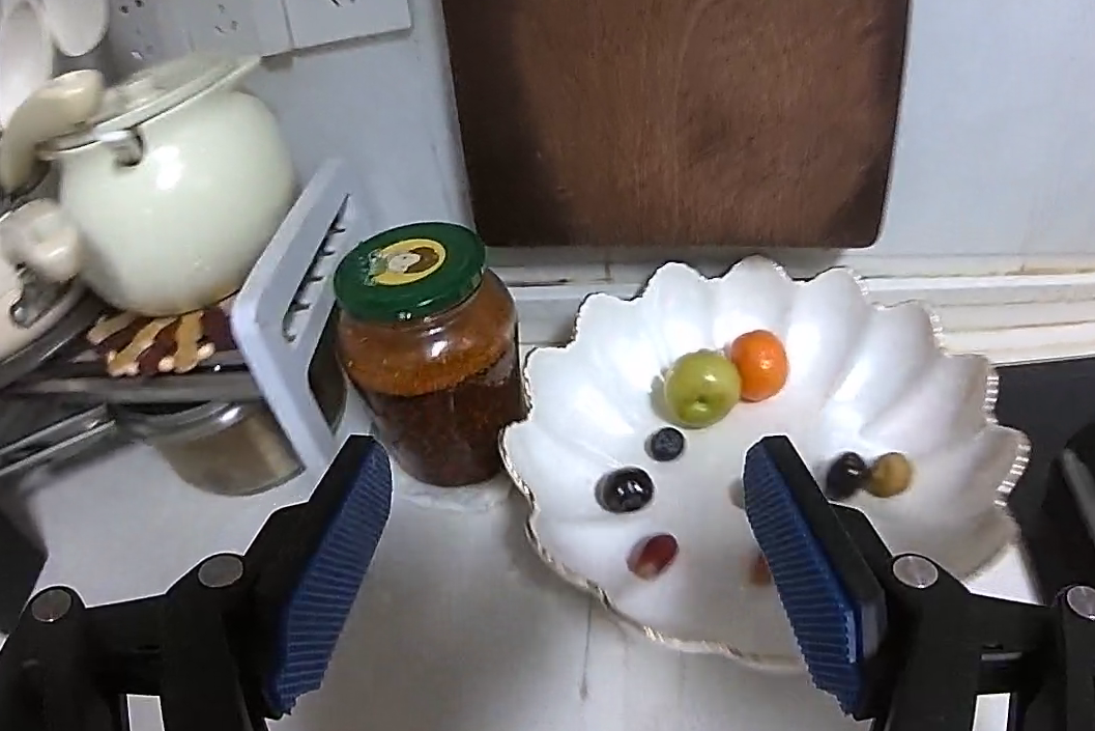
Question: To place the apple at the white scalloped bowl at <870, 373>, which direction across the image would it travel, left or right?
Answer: right

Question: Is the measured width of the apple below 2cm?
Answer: no

